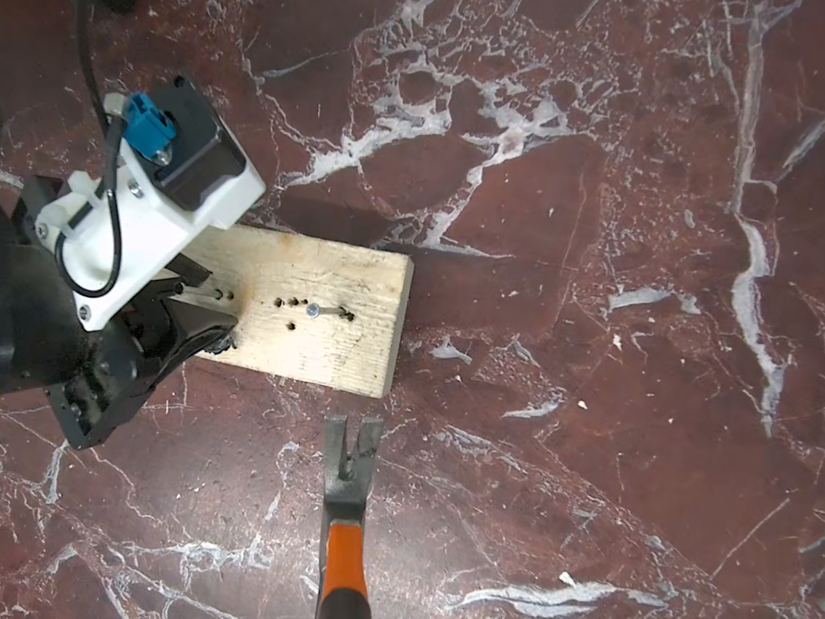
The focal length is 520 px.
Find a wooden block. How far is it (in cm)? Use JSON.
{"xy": [282, 272], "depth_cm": 31.1}
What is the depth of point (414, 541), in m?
0.338
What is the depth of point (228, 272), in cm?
31.9
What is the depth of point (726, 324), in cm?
29.7
